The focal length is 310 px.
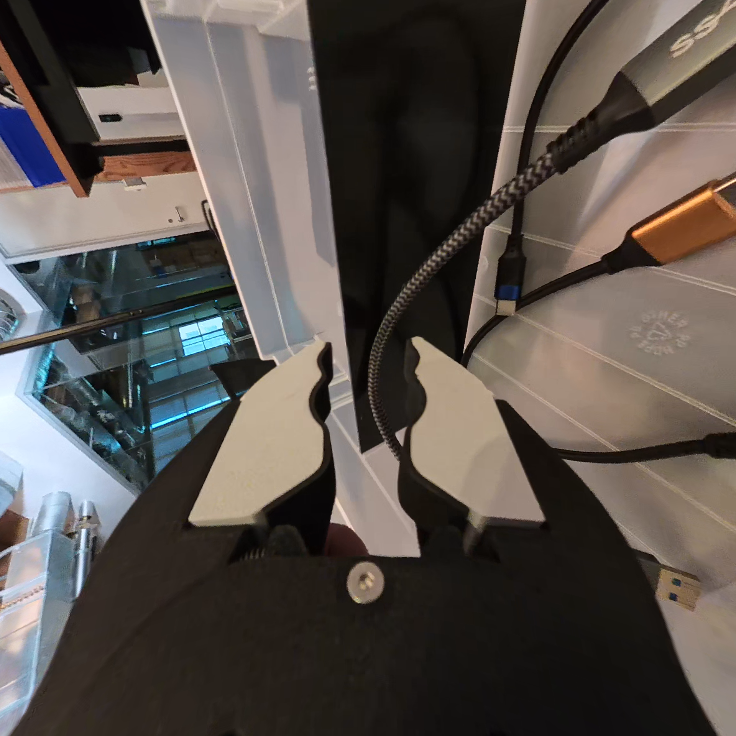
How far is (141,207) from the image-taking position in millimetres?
3053

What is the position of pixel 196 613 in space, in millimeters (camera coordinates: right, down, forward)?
(-25, 36, 46)

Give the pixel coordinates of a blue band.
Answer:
(508, 290)

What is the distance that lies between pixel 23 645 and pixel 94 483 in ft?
4.348

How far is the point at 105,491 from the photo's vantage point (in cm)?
324.4

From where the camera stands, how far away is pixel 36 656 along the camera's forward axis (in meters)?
2.061

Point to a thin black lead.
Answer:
[637, 456]

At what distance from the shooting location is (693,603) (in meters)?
0.112

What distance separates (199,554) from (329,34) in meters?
0.120

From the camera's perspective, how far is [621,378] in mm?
114

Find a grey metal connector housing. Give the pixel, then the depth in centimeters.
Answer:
(677, 59), 6.4 centimeters

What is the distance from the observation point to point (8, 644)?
2.094 meters

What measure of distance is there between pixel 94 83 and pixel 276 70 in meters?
2.122

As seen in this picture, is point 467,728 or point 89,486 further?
point 89,486

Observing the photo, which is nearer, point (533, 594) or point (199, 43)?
point (533, 594)

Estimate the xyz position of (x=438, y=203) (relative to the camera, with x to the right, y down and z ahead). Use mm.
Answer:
(27, -63, 118)

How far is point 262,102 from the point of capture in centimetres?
18.6

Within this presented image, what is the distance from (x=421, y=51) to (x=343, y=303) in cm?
7.7

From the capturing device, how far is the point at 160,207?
10.277 ft

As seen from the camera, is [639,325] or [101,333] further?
[101,333]

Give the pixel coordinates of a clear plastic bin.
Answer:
(597, 378)
